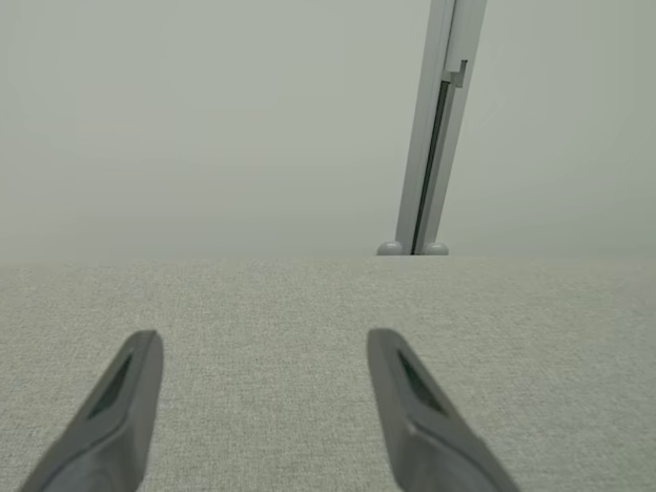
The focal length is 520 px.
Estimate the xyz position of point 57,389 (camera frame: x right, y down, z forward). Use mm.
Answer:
(-159, 84, 281)

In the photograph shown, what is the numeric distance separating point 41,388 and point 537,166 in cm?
75.3

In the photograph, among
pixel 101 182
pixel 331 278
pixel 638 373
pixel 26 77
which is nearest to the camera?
pixel 638 373

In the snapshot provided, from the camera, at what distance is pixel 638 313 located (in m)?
0.40

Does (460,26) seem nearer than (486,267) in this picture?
No

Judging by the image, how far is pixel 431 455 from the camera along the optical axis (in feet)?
0.24

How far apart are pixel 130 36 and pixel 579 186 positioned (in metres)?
0.69

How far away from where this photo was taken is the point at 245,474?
0.23 m

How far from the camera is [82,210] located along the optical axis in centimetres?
76.7

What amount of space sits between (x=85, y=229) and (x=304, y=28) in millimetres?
435

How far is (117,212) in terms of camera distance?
776mm

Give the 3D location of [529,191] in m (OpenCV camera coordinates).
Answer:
(0.309, -0.081, 0.841)

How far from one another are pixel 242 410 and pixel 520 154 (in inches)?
26.39

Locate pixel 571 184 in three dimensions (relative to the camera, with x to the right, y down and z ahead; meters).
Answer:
(0.373, -0.092, 0.842)

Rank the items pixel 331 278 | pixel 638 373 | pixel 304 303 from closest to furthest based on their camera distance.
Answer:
pixel 638 373
pixel 304 303
pixel 331 278

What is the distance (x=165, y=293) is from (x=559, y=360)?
286 mm

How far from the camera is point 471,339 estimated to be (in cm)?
35.5

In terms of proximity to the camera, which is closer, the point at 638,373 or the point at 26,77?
the point at 638,373

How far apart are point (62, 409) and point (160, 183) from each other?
54.1cm

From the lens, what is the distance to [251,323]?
360 mm

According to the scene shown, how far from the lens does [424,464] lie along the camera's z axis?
73 mm

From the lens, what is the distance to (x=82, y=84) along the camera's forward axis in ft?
2.27

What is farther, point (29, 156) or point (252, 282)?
point (29, 156)
